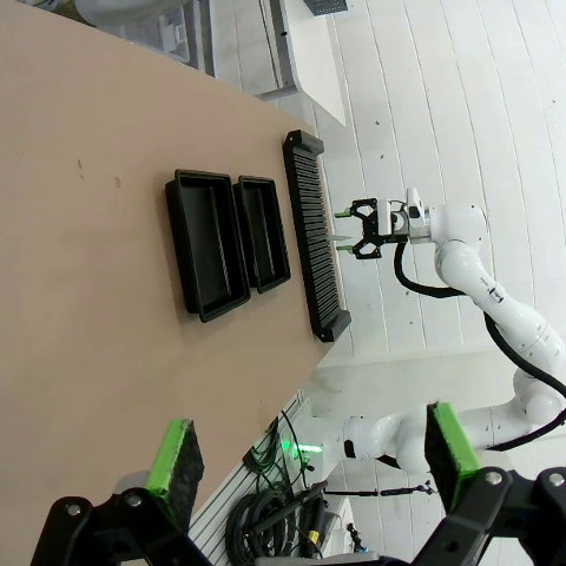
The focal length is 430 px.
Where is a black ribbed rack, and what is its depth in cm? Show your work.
Position in the image: (329, 318)
Edges: (300, 131), (333, 341)
Span in the image = sqrt((333 - 300)**2 + (341 - 131)**2) = 213 px
Real span ~ 47.6 cm
Distance = focal length * real span / span in the image = 430 * 47.6 / 213 = 96.1 cm
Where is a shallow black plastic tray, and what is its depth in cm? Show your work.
Position in the image: (201, 197)
Edges: (195, 172), (220, 314)
Span in the image = sqrt((220 - 195)**2 + (314 - 172)**2) = 144 px
Real span ~ 19.0 cm
Distance = focal length * real span / span in the image = 430 * 19.0 / 144 = 56.7 cm
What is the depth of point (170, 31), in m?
1.867
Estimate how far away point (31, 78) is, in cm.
29.3
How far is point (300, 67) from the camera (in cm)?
112.3
